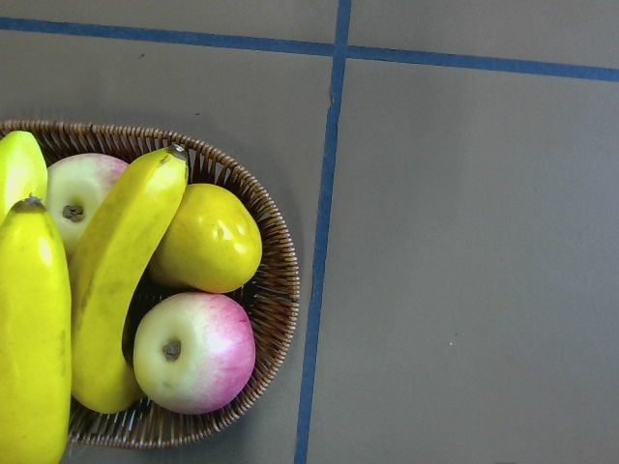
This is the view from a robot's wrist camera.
A grasp on the round yellow fruit near (x=207, y=237) requires a jaw opening of about 6.5cm.
The distance between the camera and the round yellow fruit near (x=207, y=237) comes out to 28.2cm.
